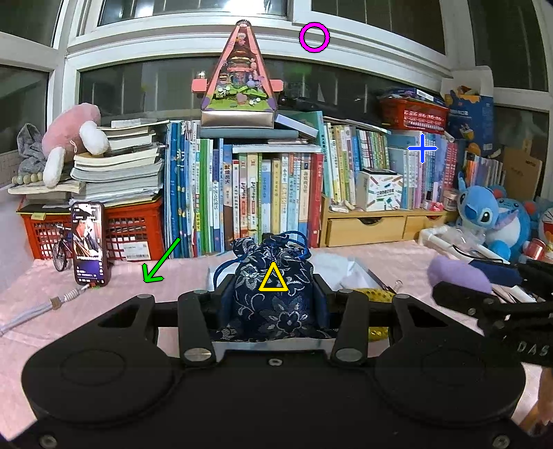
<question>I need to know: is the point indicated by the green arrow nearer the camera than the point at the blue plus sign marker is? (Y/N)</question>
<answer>Y</answer>
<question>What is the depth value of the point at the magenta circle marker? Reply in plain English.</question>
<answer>Relative to the camera, the point at the magenta circle marker sits at a depth of 0.609 metres.</answer>
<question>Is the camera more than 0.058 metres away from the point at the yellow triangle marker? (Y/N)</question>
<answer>Y</answer>
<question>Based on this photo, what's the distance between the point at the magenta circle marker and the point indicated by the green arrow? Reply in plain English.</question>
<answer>The point at the magenta circle marker and the point indicated by the green arrow are 0.758 metres apart.</answer>
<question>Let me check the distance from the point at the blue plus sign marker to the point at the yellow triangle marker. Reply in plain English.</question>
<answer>Taking depth into account, the point at the blue plus sign marker and the point at the yellow triangle marker are 0.695 metres apart.</answer>
